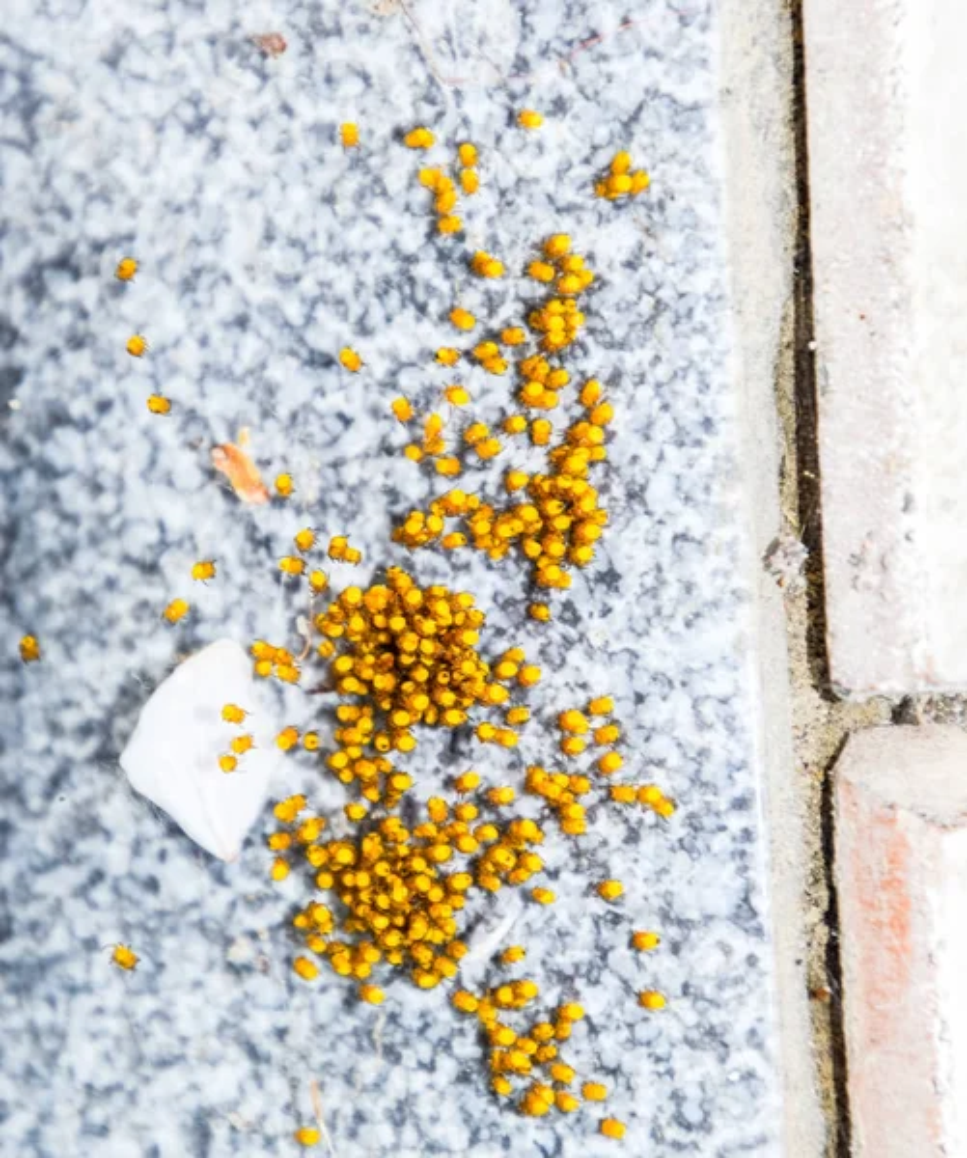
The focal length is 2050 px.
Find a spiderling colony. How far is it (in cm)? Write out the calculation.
Pixel: (452, 674)
Edge pixels: (313, 1145), (522, 110)
Size in the image = √((522 − 313)² + (1145 − 110)²) = 1056 px
Actual size ≈ 8.9 cm
Distance from the camera = focal length × actual size ÷ size in the image = 2050 × 8.9 ÷ 1056 = 17.3 cm
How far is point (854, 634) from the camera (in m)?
0.172
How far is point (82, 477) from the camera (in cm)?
17.4
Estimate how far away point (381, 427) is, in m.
0.174
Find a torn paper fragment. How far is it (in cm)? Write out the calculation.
Pixel: (199, 745)
Edge pixels: (201, 651), (209, 852)
Size in the image = √((209 − 201)² + (852 − 651)²) = 201 px
Actual size ≈ 1.7 cm
Distance from the camera = focal length × actual size ÷ size in the image = 2050 × 1.7 ÷ 201 = 17.3 cm
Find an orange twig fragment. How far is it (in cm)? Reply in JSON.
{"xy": [240, 469], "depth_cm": 17.4}
